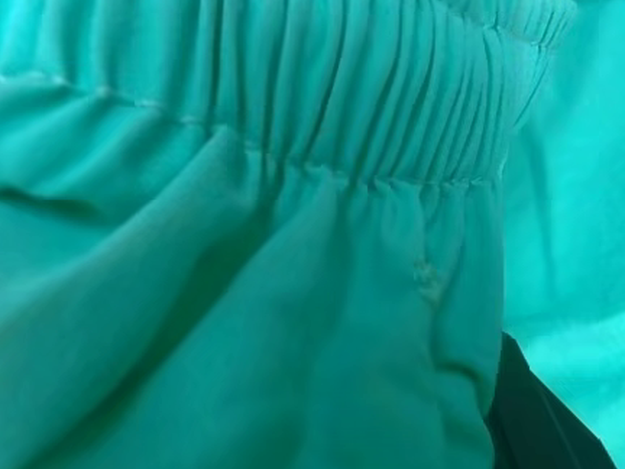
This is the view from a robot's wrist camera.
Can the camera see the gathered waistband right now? Yes
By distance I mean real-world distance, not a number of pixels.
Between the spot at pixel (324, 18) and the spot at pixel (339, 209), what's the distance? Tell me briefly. ~2.1 centimeters
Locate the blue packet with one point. I don't see a blue packet.
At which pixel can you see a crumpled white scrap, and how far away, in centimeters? There isn't a crumpled white scrap in this view.
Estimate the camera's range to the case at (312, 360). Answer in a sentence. This photo doesn't show any case.
